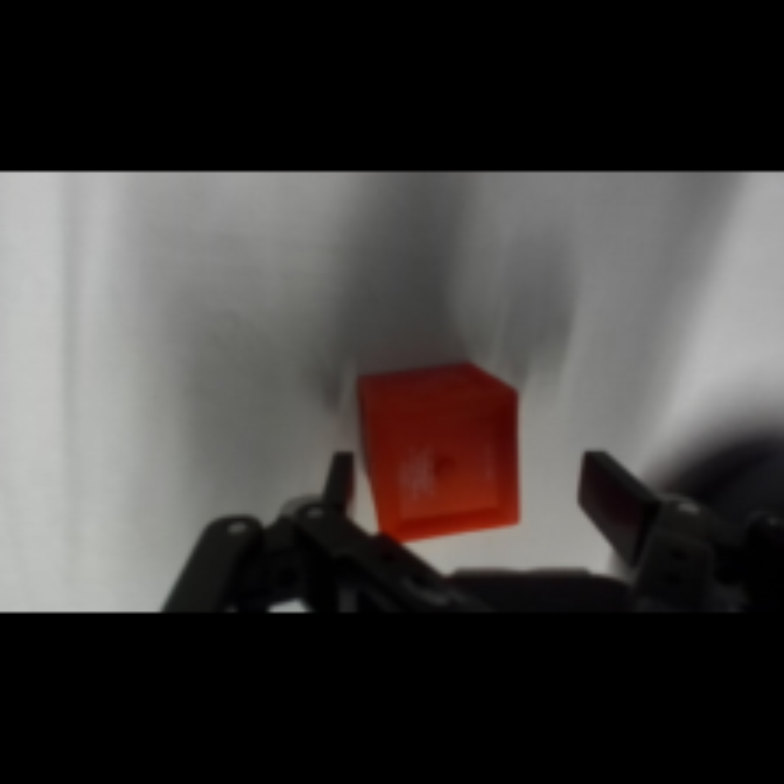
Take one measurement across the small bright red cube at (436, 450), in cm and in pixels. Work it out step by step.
Real size ≈ 5.5 cm
Endpoints: (368, 460), (517, 440)
Size in the image = √((517 − 368)² + (460 − 440)²) = 150 px
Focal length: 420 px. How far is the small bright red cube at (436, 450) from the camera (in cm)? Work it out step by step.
Distance from the camera = focal length × real size / size in the image = 420 × 5.5 / 150 = 15.4 cm
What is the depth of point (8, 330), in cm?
17.2
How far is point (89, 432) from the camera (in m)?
0.186
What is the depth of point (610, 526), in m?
0.130
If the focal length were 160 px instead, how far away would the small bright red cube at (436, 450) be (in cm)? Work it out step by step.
Distance from the camera = focal length × real size / size in the image = 160 × 5.5 / 150 = 5.9 cm
